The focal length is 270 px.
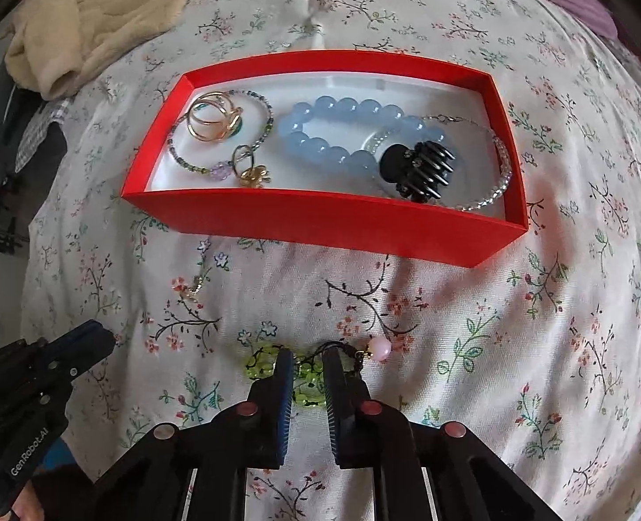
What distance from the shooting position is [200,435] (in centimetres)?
6.3

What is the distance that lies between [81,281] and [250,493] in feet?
0.728

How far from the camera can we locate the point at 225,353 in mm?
139

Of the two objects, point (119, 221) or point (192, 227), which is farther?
point (119, 221)

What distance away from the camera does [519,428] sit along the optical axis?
0.324ft

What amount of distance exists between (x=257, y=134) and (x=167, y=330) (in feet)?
0.409

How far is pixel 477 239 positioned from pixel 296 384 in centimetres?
10.9

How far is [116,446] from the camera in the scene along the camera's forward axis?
12.6 centimetres

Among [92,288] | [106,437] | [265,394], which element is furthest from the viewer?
[92,288]

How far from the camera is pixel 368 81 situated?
0.399 feet

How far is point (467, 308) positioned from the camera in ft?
0.402

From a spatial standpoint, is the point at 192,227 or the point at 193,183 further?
the point at 192,227

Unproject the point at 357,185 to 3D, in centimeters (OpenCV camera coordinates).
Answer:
(1.5, -3.1, 10.8)

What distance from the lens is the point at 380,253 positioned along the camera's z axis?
0.138 meters

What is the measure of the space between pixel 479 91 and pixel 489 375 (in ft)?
0.492

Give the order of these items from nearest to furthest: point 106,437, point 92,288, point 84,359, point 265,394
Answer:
point 265,394 < point 84,359 < point 106,437 < point 92,288

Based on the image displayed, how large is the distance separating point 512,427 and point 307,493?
11.9cm

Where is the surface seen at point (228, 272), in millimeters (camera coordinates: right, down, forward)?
(-52, 6, 148)

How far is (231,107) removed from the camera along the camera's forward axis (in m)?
0.123

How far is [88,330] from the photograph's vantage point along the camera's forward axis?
0.392ft

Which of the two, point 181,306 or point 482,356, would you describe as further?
point 181,306

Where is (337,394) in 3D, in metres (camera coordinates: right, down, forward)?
(0.006, 0.045, 0.085)

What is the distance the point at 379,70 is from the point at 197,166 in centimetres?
10.8
